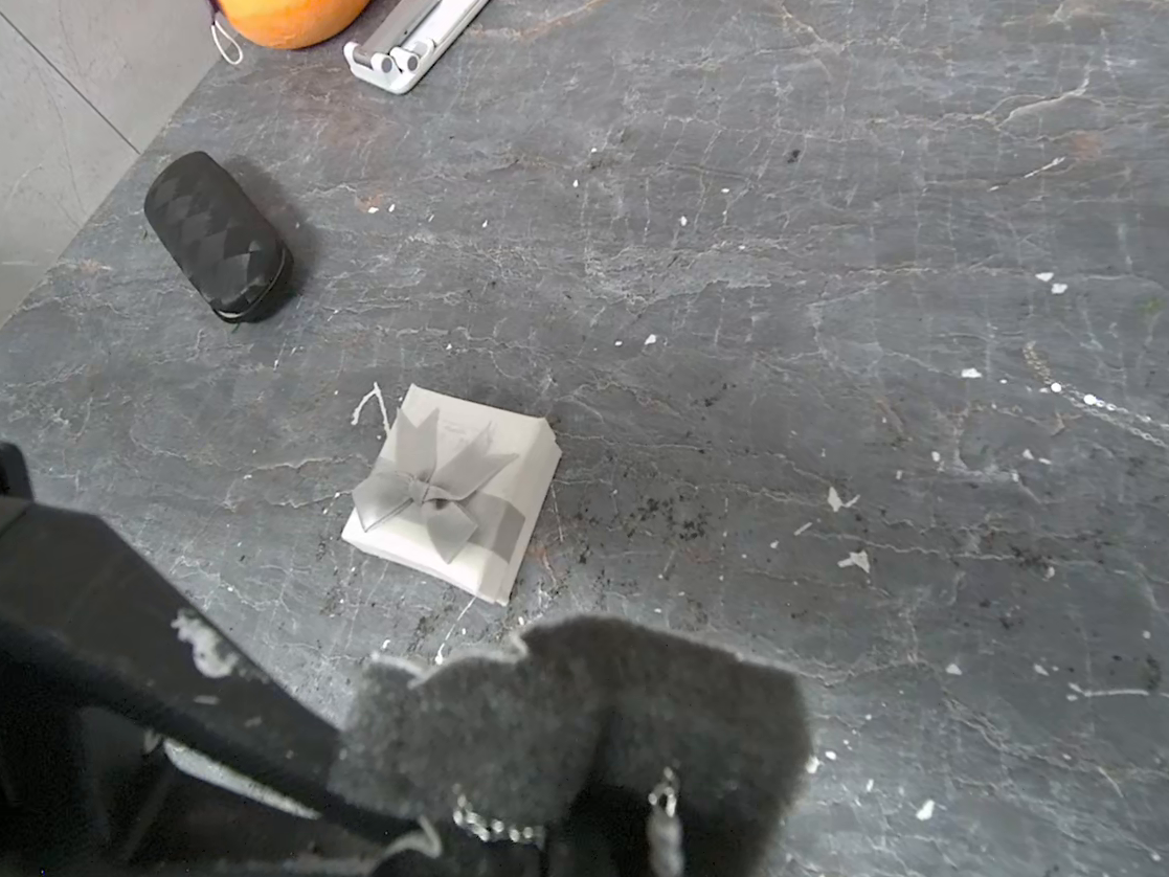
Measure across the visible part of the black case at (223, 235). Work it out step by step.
Real span ~ 5.8 cm
Edges: (181, 268), (257, 210)
Span in pixels = sqrt((257 - 181)**2 + (268 - 210)**2) = 96 px
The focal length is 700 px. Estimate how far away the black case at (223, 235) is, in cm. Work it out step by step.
Depth = focal length * real span / span in pixels = 700 * 5.8 / 96 = 42.3 cm
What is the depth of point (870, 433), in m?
0.292
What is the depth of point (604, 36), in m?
0.449
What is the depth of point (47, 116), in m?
0.589
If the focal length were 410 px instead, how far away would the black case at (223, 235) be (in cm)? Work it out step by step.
Depth = focal length * real span / span in pixels = 410 * 5.8 / 96 = 24.8 cm
